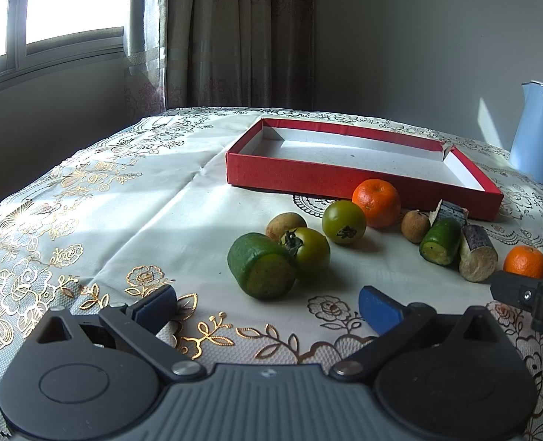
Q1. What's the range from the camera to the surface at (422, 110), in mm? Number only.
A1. 1014

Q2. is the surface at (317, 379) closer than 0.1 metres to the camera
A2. yep

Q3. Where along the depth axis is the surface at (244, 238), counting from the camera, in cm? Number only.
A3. 16

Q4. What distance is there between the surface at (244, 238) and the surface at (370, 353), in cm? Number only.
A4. 11

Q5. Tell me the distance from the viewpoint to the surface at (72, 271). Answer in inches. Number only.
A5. 6

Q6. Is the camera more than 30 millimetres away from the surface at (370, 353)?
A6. yep

